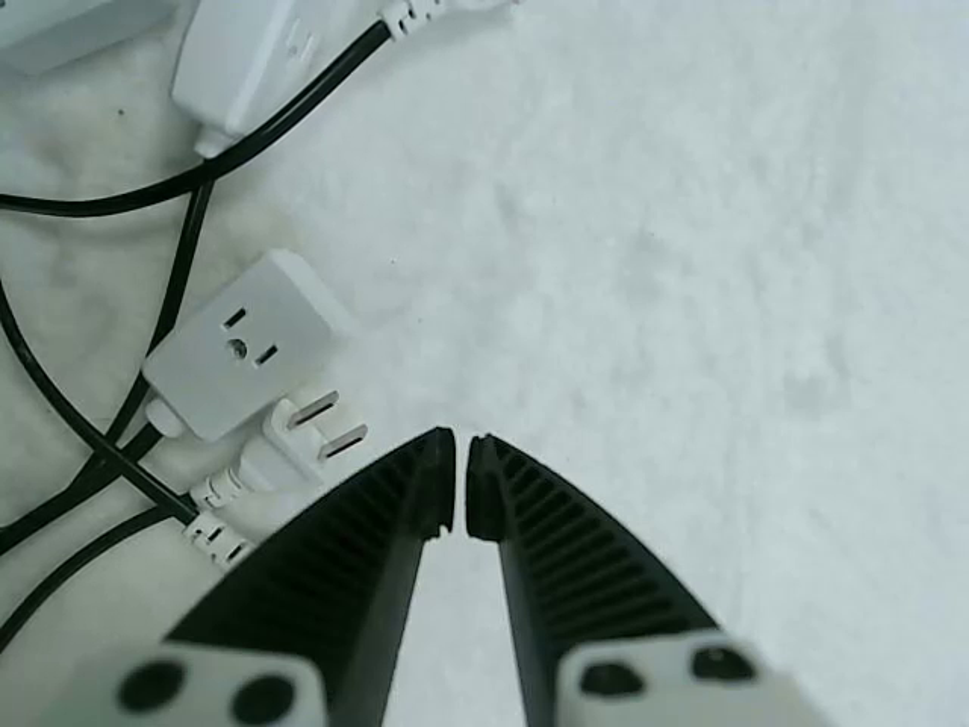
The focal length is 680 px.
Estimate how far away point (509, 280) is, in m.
0.194
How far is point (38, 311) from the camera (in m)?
0.190
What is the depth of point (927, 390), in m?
0.200
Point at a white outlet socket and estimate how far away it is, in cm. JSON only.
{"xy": [261, 336], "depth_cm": 17.3}
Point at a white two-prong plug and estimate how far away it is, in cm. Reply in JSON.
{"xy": [291, 450], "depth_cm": 18.0}
